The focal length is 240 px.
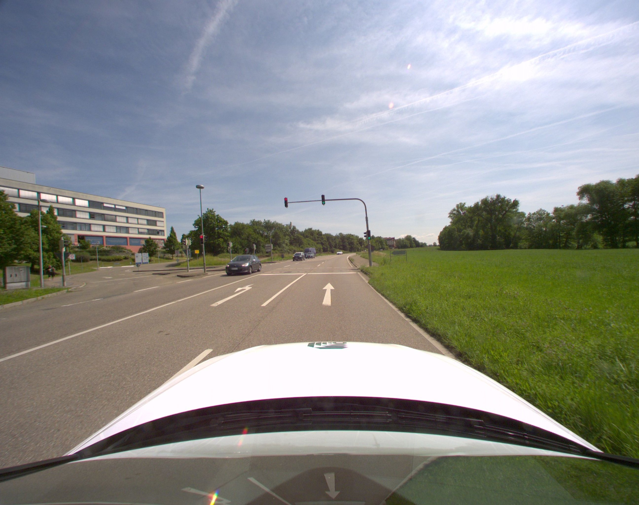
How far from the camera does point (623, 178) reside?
66.2 meters

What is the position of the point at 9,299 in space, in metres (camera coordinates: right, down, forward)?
(-11.91, 1.81, 9.05)

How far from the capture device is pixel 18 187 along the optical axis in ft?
221

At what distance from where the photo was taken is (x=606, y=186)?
63.2 metres

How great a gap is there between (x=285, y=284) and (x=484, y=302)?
8.25m

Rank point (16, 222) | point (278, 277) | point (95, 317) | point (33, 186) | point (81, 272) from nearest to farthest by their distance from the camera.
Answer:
point (95, 317)
point (278, 277)
point (16, 222)
point (81, 272)
point (33, 186)

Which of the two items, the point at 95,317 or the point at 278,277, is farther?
the point at 278,277

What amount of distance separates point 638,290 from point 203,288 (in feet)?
49.5

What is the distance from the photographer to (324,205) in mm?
21340

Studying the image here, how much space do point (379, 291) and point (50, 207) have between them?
102246 mm

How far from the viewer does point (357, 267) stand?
21.5 m

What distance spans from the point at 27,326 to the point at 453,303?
32.8ft

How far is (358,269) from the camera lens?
18.9m

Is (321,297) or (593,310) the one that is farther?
(321,297)

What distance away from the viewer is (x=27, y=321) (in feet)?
19.7

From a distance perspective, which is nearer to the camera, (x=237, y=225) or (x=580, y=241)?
(x=237, y=225)

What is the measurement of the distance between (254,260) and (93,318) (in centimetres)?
1317

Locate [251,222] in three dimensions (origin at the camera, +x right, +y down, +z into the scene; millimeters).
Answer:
(-23616, -9342, 77740)

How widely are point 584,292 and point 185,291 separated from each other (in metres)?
13.9

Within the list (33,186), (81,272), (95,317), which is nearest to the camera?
(95,317)

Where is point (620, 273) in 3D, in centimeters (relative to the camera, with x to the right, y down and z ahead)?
(1347, 100, 1086)

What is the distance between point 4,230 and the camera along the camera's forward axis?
13260 mm

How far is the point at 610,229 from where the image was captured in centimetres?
6451
